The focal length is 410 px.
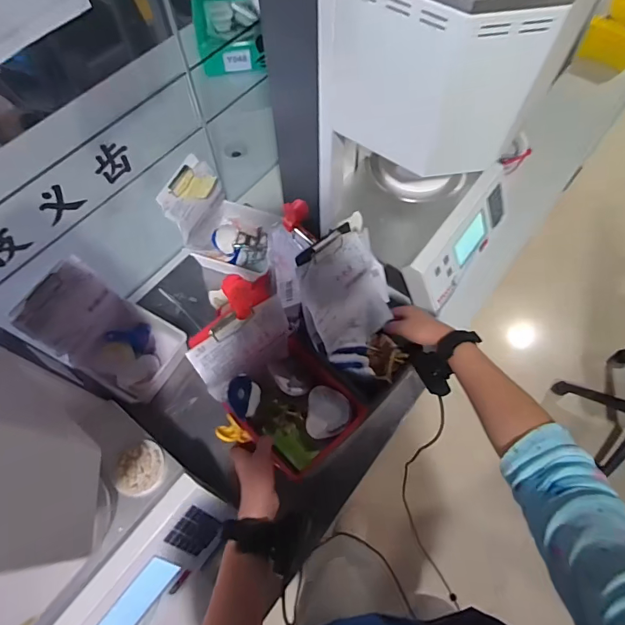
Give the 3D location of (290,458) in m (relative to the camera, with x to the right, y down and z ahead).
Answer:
(-0.034, 0.226, 0.635)

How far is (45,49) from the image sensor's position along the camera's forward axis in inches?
56.54

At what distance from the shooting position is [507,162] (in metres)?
1.03

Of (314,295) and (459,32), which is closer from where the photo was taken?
(459,32)

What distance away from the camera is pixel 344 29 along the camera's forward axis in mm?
492

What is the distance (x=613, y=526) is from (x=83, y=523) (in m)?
0.48

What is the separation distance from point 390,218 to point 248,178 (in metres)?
0.48

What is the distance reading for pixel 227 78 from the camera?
1.22 m

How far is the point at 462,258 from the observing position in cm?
84.4

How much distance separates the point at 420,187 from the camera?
778 mm

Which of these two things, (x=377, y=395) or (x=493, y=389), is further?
(x=377, y=395)

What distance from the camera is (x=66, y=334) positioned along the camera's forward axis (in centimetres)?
72.7

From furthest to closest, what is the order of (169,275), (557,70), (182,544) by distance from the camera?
(557,70)
(169,275)
(182,544)

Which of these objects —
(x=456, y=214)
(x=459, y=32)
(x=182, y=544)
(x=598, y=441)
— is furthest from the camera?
(x=598, y=441)

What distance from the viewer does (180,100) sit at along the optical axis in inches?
38.88

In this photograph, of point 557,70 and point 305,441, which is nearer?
point 305,441

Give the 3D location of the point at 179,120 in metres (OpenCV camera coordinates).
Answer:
(-0.323, -0.467, 1.001)

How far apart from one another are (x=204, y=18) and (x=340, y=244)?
3.710 ft

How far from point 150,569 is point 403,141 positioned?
0.69 meters

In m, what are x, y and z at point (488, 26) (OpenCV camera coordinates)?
(0.175, -0.284, 0.408)

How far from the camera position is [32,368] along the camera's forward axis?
0.51 meters

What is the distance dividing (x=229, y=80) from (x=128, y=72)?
0.29 metres

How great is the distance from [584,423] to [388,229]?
1440 mm
